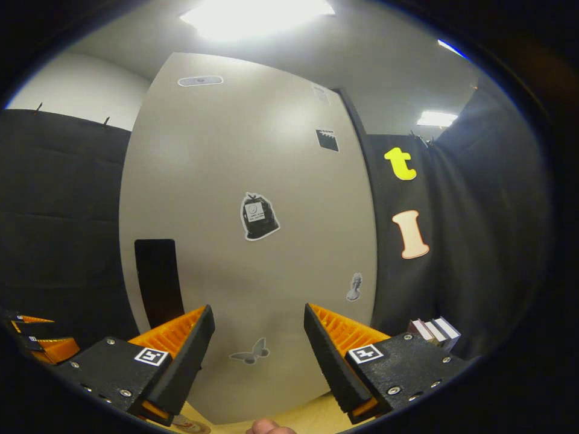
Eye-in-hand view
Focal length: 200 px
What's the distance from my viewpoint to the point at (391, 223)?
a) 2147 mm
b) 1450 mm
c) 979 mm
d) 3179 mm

c

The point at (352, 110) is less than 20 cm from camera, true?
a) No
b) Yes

a

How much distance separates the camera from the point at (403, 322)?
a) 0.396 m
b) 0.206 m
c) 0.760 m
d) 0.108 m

c

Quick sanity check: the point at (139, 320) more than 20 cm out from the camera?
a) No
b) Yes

a

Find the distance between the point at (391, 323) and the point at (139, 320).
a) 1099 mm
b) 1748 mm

a

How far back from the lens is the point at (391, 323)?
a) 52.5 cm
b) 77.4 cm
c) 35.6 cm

b

